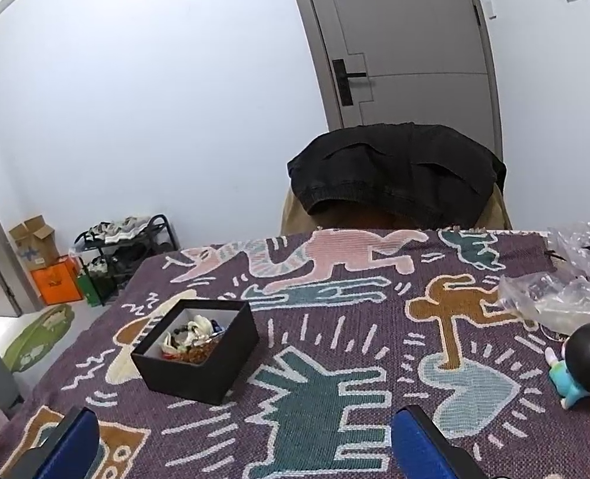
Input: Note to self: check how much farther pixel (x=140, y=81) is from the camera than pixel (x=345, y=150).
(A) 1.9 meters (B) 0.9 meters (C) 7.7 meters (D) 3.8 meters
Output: B
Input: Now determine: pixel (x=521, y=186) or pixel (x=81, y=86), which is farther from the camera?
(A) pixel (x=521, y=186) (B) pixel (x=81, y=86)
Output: B
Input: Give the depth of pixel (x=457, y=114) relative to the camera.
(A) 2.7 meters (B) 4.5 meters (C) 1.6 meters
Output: C
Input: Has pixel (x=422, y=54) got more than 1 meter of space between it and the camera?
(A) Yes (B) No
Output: A
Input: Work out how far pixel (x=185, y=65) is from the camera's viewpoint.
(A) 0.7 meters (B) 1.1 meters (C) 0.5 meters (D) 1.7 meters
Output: D
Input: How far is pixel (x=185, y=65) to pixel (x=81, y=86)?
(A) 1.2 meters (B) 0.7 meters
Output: B
